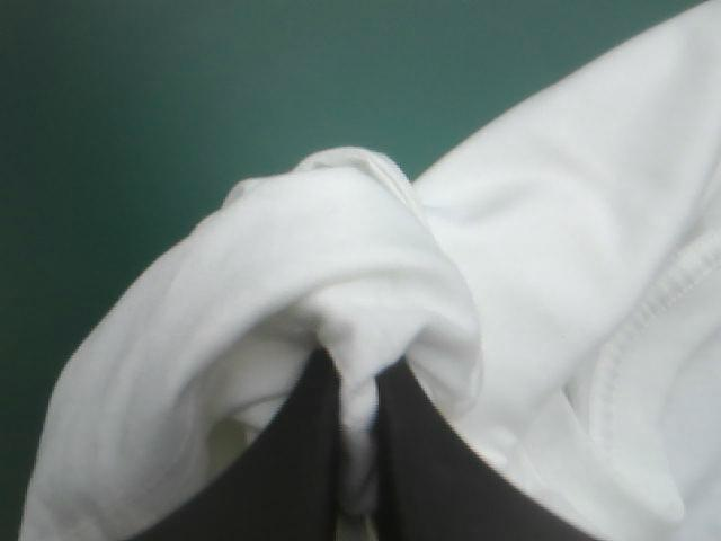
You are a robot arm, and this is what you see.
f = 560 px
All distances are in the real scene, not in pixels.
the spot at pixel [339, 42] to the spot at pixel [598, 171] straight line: 0.101 m
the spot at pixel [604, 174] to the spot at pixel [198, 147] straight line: 0.139 m
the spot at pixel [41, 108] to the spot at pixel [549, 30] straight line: 0.179 m
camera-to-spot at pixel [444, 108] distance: 0.198 m
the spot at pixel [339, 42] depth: 0.199 m
